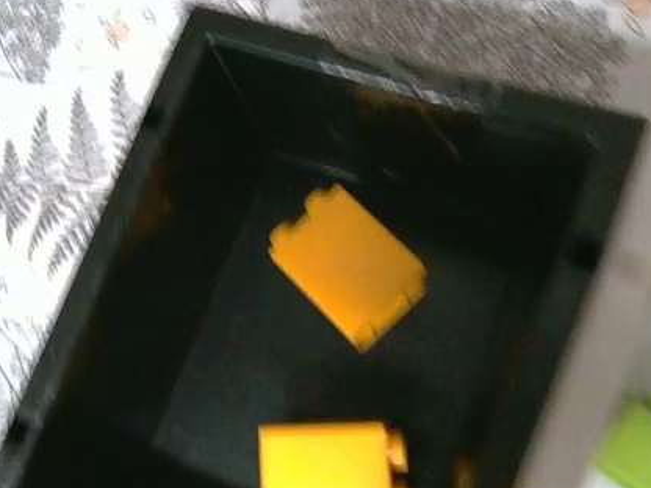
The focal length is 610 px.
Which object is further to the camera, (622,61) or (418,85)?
(622,61)

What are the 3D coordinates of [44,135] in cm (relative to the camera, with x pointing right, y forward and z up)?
(-12.2, 25.8, 4.7)

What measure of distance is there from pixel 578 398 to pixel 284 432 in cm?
8.6

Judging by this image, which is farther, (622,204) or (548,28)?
(548,28)

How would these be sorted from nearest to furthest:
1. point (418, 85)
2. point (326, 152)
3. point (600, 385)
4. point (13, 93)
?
point (600, 385), point (418, 85), point (326, 152), point (13, 93)

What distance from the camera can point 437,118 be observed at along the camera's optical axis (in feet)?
0.528

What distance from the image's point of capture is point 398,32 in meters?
0.246

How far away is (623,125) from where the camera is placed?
14.5 centimetres

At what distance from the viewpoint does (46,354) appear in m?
0.151

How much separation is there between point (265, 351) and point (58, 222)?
10.5 cm

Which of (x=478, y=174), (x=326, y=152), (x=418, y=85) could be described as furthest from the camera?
(x=326, y=152)

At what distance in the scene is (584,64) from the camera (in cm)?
23.2

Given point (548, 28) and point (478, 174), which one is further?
point (548, 28)

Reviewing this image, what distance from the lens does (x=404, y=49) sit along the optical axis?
0.243m

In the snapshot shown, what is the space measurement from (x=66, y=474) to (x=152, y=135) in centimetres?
9.9

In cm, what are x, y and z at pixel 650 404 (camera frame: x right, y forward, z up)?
(8.9, 17.1, -4.4)

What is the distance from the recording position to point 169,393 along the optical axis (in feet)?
0.718

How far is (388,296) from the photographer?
18.6cm

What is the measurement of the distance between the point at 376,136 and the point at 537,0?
10.2 centimetres

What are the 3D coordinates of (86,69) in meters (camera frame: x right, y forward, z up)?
(-0.104, 0.263, 0.076)

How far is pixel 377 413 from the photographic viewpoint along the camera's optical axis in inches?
8.23

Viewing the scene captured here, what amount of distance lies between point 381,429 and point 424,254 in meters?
0.069

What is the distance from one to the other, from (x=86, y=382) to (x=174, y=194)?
2.28 inches
